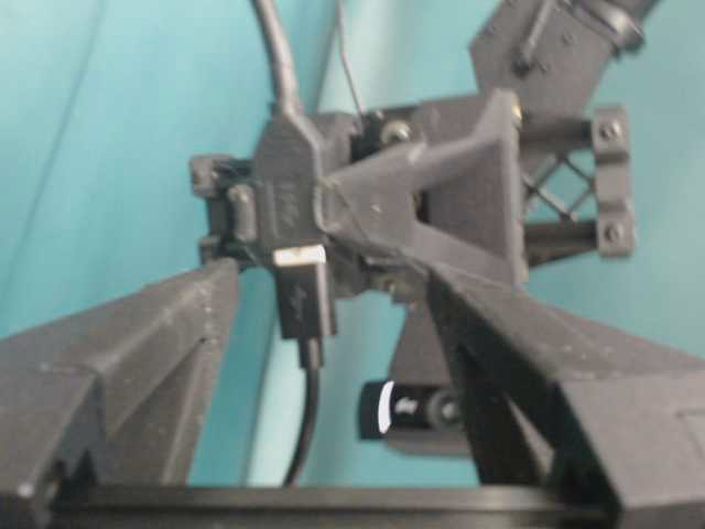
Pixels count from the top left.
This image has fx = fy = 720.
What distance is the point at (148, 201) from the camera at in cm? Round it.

46

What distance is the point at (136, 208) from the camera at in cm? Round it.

44

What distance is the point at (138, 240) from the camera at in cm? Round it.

45

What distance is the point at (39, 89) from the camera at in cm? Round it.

35

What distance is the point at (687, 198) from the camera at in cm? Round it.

74

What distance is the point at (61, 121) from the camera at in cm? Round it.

37

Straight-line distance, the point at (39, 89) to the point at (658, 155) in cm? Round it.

64

